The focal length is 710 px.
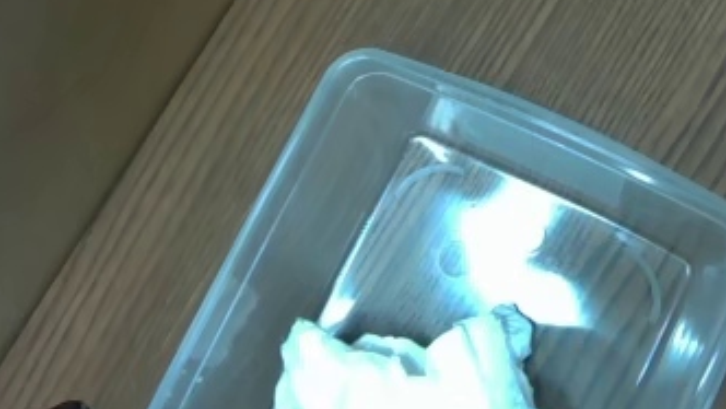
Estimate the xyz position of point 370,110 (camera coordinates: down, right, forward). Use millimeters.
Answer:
(-42, 4, 319)

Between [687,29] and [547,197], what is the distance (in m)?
0.113

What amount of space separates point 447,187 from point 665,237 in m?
0.113

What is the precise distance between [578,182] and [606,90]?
6.9cm

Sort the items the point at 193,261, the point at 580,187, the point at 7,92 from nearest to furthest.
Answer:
the point at 580,187 < the point at 7,92 < the point at 193,261

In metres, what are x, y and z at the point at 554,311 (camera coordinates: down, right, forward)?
(0.053, 0.096, 0.347)

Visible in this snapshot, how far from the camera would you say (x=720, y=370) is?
0.232 meters

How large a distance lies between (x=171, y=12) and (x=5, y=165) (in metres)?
0.117

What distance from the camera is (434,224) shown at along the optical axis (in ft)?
1.221

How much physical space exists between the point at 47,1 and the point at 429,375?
24.6 cm

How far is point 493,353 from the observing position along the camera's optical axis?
0.321 meters

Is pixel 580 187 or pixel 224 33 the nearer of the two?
pixel 580 187

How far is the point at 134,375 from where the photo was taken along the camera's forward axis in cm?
41.5

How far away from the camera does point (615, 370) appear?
333 mm

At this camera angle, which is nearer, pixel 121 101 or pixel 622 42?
pixel 622 42

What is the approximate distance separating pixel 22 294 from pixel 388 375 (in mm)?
231

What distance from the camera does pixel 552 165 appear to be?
1.000 feet

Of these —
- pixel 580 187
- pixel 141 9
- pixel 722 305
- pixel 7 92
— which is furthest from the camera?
pixel 141 9

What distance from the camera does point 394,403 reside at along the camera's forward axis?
32.7cm

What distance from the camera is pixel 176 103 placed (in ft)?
1.424

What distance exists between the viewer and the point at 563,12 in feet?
1.206

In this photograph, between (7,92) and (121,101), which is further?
(121,101)

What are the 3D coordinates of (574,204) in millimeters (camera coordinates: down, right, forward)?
(0, 107, 350)
